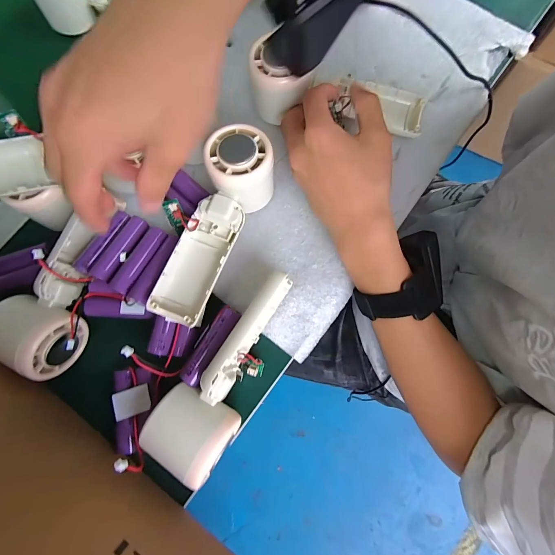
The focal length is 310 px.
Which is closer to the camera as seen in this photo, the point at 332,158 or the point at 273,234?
the point at 332,158

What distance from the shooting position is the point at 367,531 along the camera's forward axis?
33.87 inches

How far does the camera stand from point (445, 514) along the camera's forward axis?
847mm

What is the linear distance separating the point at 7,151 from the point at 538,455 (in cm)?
44.7

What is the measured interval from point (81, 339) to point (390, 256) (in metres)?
0.27

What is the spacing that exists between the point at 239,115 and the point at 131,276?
7.74 inches

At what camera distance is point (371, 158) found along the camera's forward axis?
0.747 ft

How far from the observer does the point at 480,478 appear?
0.23 metres

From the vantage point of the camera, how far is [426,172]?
11.21 inches

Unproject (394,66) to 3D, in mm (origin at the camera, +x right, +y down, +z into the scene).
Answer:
(121, -219, 317)

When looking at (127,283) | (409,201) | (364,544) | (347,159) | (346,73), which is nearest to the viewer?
(347,159)

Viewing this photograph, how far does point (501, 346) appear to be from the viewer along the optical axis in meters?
0.24

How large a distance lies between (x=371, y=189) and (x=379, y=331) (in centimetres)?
12.6

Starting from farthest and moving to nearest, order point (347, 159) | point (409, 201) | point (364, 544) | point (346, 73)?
1. point (364, 544)
2. point (346, 73)
3. point (409, 201)
4. point (347, 159)

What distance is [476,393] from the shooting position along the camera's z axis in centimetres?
24.2

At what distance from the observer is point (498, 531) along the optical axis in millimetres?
211

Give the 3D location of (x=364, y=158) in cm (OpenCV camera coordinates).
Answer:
(6.5, -8.8, 22.7)

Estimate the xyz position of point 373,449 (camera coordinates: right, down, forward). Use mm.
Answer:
(289, 516, 916)

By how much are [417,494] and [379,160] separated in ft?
3.29

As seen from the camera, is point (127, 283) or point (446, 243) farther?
point (446, 243)

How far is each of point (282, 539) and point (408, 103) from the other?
3.603ft

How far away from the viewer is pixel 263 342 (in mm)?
268

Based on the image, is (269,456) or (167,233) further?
(269,456)
